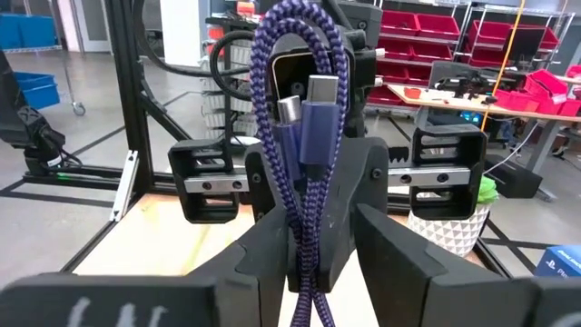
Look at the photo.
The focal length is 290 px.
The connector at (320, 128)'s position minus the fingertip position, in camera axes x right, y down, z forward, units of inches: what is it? (-0.1, -1.1, -1.0)
